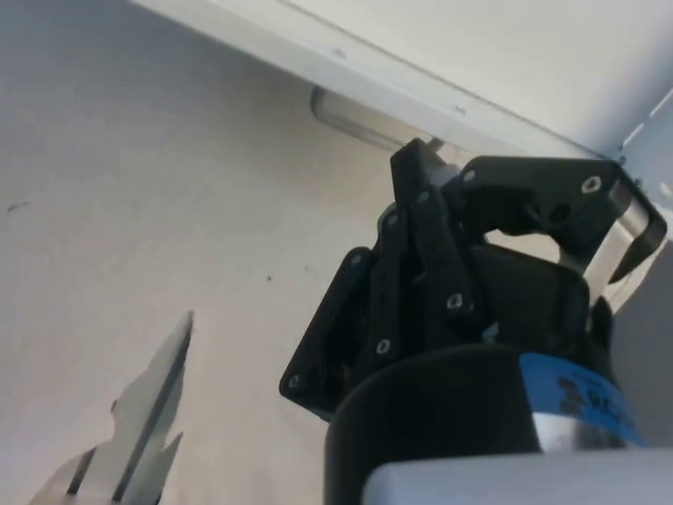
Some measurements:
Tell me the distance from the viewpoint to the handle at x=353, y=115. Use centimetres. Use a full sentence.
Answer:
The handle at x=353, y=115 appears at a camera distance of 51.3 centimetres.
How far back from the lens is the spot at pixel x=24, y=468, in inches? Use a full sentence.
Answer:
The spot at pixel x=24, y=468 appears at a camera distance of 21.1 inches.
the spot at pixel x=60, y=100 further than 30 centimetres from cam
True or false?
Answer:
True.
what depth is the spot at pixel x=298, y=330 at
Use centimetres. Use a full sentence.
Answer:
The camera is separated from the spot at pixel x=298, y=330 by 57.5 centimetres.
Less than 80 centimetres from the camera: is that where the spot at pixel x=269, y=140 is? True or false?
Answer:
True.
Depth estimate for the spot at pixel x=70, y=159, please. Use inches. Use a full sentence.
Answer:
The spot at pixel x=70, y=159 appears at a camera distance of 18.2 inches.
